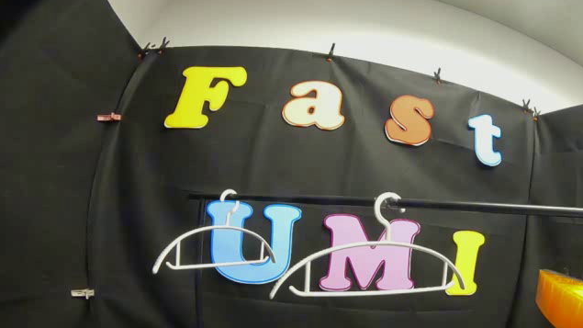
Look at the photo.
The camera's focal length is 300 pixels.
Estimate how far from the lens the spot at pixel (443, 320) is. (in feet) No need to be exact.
3 ft

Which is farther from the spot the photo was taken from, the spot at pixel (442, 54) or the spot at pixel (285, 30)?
The spot at pixel (442, 54)

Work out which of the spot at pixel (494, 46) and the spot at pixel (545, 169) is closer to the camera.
The spot at pixel (545, 169)

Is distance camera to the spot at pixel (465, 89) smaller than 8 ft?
Yes

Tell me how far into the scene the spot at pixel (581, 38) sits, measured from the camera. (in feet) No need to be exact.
4 ft

